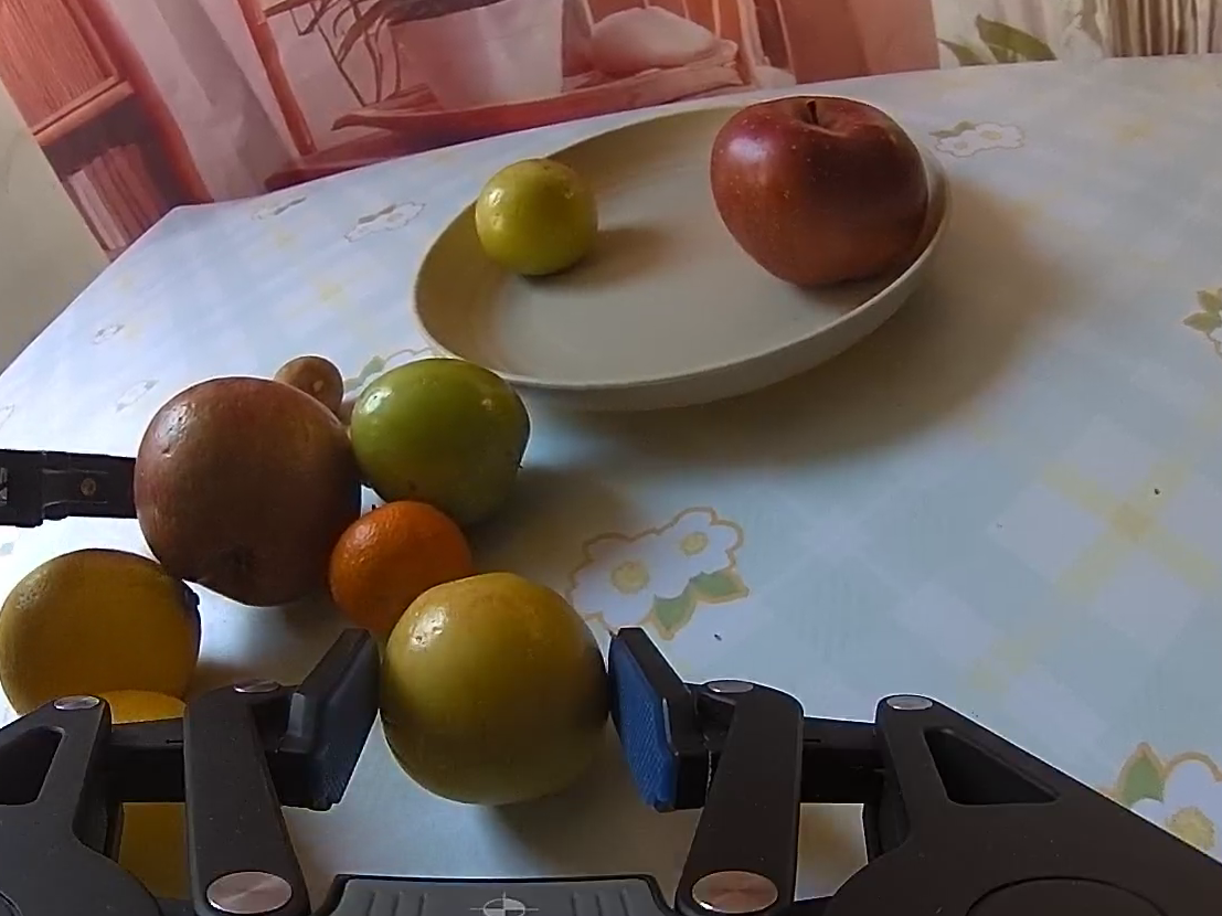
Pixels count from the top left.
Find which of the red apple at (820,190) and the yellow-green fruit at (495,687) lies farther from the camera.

It's the red apple.

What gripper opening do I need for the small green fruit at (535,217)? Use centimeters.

I'd put it at 4.8 cm.

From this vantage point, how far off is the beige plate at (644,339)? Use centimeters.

Estimated at 26.7 cm.

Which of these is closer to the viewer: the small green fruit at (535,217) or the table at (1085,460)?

The table, it seems.

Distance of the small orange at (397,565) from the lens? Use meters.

The camera is 0.195 m from the small orange at (397,565).

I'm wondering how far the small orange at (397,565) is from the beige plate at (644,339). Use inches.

I'd say 4.7 in.

